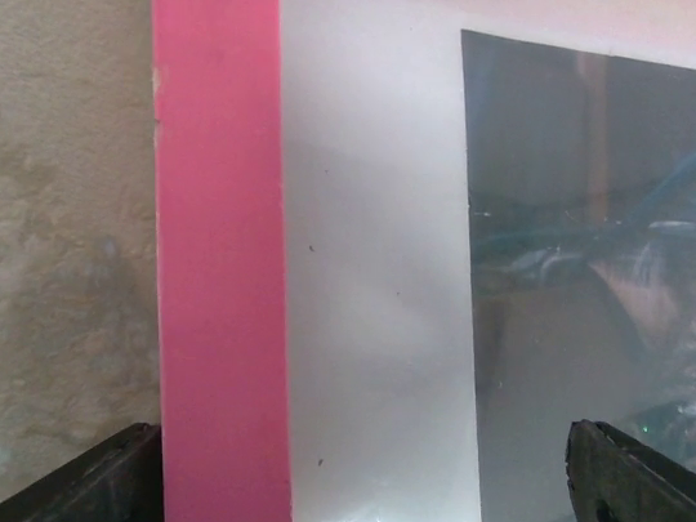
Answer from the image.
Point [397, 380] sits 11.5cm from the camera.
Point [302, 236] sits 10.9cm from the camera.
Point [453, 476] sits 11.8cm from the camera.
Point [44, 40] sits 9.5cm from the camera.
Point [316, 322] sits 11.0cm from the camera.
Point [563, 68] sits 13.4cm from the camera.
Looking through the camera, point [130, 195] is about 9.9cm away.
